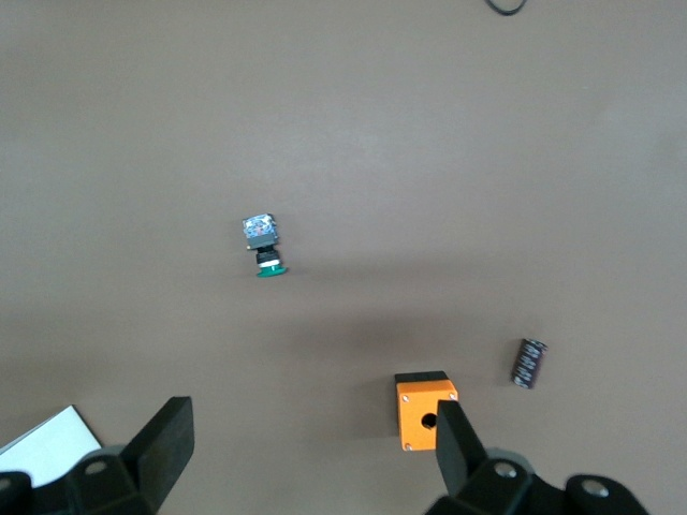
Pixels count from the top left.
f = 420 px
How far away from the viewer does the button @ (262, 246) sit? 20.6 inches
Estimate the distance from the camera to the orange cube @ (422, 411). 20.6 inches
Let me check the distance from the orange cube @ (422, 411) to the button @ (262, 246). 11.4 inches
